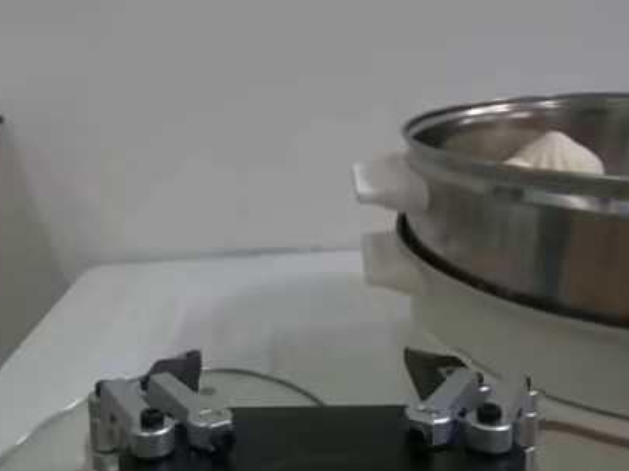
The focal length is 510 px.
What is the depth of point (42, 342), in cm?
55.1
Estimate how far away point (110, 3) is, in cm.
61.6
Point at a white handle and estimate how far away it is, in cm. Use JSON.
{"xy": [388, 184], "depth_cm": 32.6}
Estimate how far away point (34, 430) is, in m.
0.422
